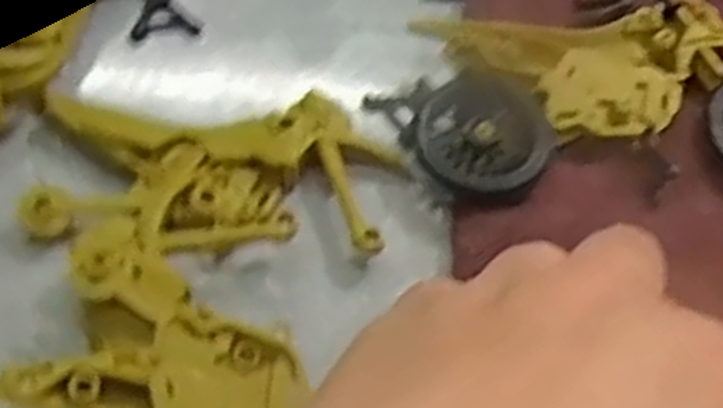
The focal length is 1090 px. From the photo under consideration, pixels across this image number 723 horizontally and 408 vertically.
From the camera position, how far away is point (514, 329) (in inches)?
7.35

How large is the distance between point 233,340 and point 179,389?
1.7cm

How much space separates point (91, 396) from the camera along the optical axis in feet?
0.803

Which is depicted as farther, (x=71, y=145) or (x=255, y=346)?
(x=71, y=145)

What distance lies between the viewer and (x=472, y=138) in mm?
298

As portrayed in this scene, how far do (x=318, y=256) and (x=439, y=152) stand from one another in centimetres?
4.3

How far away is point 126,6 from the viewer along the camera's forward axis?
33.0cm

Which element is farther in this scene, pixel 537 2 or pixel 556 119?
pixel 537 2

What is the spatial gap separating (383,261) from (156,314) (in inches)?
2.55

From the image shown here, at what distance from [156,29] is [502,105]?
105 mm

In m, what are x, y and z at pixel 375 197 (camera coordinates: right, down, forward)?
(0.004, -0.002, 0.301)

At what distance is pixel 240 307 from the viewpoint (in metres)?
0.279

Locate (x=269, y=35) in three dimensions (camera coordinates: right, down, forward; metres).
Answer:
(-0.027, -0.050, 0.329)

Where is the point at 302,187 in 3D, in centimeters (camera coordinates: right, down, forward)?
(-1.6, -0.5, 30.1)

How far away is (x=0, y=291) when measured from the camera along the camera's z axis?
27.9 cm

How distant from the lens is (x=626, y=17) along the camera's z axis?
0.323 m

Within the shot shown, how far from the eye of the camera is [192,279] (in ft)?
0.928

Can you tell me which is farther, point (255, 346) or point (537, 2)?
point (537, 2)

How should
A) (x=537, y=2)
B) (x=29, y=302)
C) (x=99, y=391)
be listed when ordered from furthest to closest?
1. (x=537, y=2)
2. (x=29, y=302)
3. (x=99, y=391)

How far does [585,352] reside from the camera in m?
0.179

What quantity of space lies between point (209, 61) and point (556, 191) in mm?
108

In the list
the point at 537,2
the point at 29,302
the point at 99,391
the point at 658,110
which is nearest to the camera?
the point at 99,391

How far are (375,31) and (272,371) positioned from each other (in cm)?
12.3
